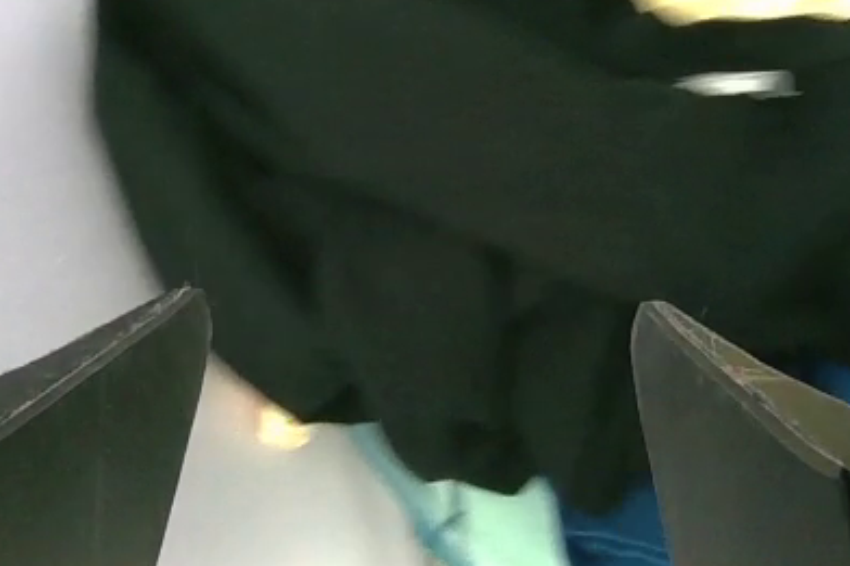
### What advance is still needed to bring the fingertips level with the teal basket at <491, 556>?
37 millimeters.

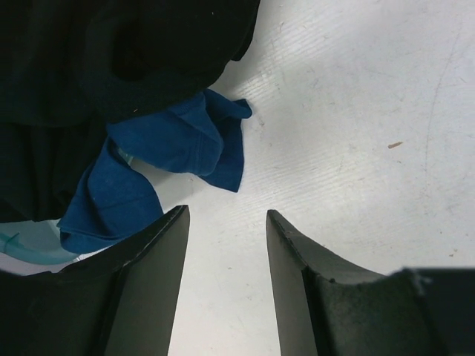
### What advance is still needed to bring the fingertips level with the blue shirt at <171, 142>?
81 millimeters.

